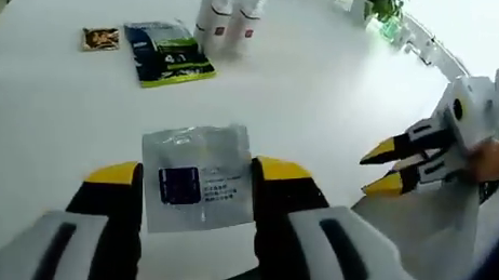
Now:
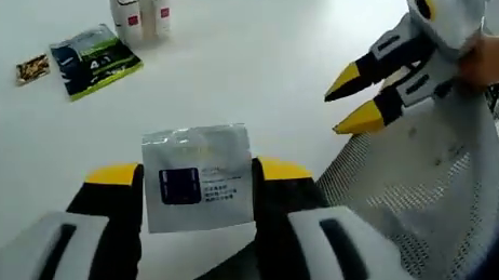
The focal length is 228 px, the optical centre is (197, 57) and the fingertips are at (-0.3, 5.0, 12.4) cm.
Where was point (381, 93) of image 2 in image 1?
[406, 168]
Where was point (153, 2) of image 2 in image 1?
[242, 20]
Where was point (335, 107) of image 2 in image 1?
[365, 169]
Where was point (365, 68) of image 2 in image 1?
[399, 145]
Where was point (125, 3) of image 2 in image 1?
[220, 13]
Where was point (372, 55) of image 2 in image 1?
[407, 136]
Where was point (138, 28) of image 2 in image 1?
[221, 39]
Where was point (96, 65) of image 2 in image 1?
[171, 60]
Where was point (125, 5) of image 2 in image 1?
[219, 15]
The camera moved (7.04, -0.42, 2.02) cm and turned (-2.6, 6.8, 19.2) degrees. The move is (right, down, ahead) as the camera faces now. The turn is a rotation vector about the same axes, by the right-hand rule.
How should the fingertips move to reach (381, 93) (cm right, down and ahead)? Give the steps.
Match in image 1: (406, 168)
Lens distortion: too large to triangulate
Depth ≈ 14.4 cm
Right of the camera ≈ 15.6 cm
Down from the camera ≈ 3.1 cm
From the fingertips = (right, down, depth) - fingertips = (15.6, 3.1, 14.4) - (-0.3, 5.0, 12.4) = (15.9, -1.9, 2.0) cm
Would closing now pinch that exact spot? no
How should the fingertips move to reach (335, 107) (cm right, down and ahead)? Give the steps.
Match in image 1: (365, 169)
Lens distortion: too large to triangulate
Depth ≈ 26.1 cm
Right of the camera ≈ 18.6 cm
Down from the camera ≈ 6.8 cm
From the fingertips = (right, down, depth) - fingertips = (18.6, 6.8, 26.1) - (-0.3, 5.0, 12.4) = (18.9, 1.8, 13.7) cm
Would closing now pinch that exact spot? no
